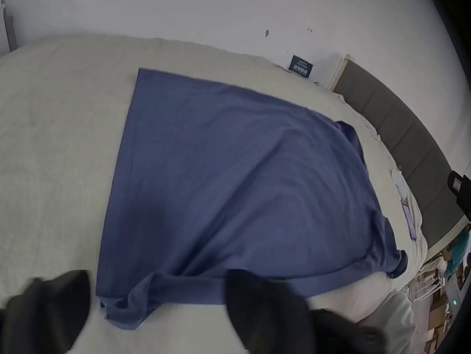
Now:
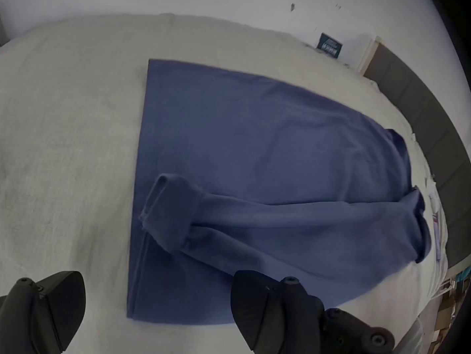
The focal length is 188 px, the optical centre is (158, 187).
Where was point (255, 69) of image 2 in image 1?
[216, 79]
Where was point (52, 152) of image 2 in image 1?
[72, 113]
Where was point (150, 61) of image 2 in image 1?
[140, 69]
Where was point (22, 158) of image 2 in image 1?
[49, 116]
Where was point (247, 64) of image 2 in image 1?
[211, 76]
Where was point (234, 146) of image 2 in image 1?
[189, 116]
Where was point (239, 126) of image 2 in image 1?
[195, 107]
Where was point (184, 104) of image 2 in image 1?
[160, 95]
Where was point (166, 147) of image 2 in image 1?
[146, 114]
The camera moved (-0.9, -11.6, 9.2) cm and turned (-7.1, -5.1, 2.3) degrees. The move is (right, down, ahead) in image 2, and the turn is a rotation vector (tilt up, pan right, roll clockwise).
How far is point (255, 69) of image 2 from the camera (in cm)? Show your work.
Match in image 1: (216, 79)
Lens distortion: too large to triangulate
Depth by eye ≈ 28.8 cm
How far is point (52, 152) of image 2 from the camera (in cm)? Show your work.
Match in image 1: (72, 113)
Lens distortion: too large to triangulate
Depth by eye ≈ 18.8 cm
